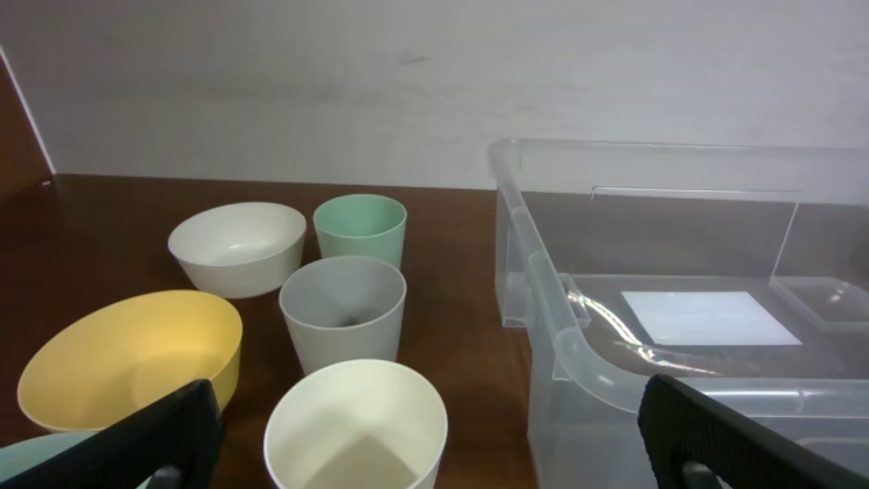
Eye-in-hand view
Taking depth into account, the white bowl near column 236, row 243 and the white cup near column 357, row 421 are 0.290 metres apart.
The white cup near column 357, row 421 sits 0.232 metres from the camera.
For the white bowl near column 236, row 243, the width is 0.112 metres.
